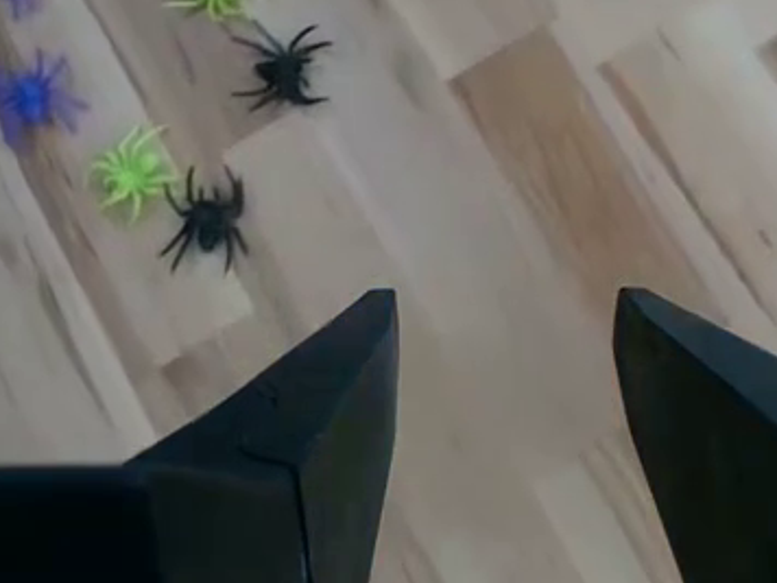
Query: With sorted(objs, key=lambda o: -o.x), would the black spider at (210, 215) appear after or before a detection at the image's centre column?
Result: After.
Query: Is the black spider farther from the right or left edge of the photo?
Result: Right.
